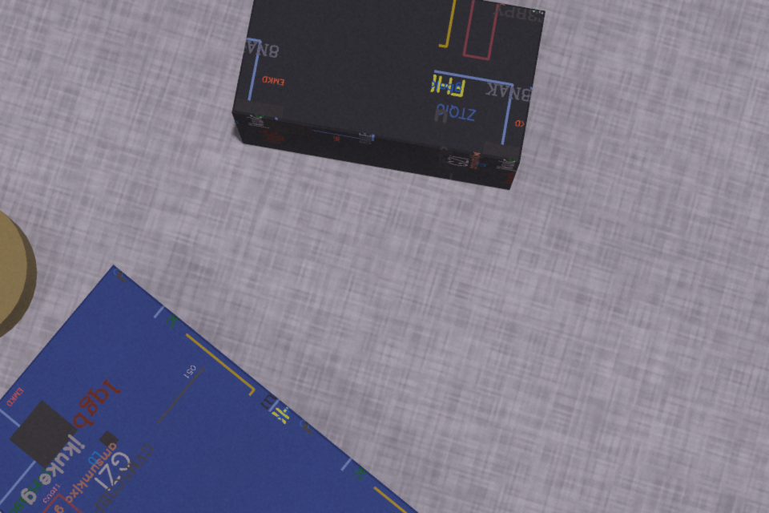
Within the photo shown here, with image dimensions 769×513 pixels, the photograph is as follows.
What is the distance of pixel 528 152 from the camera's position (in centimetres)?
66.6

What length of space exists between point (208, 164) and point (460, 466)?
0.146 metres

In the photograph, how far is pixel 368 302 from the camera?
65.7 centimetres

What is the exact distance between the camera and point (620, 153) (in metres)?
0.666

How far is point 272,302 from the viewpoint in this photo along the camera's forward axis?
2.156 ft

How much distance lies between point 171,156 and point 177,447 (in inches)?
4.60

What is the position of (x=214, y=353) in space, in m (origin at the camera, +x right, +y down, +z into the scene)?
(-0.059, 0.033, 0.616)

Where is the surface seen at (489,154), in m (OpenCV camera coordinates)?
(0.036, -0.035, 0.613)

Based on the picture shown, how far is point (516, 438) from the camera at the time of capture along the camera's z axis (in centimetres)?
65.0

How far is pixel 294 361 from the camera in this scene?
654 mm

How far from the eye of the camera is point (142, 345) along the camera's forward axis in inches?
24.26

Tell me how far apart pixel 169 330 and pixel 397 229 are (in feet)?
0.321

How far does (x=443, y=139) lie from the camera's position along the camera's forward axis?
2.012ft

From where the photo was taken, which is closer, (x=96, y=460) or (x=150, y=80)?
(x=96, y=460)

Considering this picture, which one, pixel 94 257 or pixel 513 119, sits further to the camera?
pixel 94 257

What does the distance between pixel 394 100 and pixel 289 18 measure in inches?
1.85
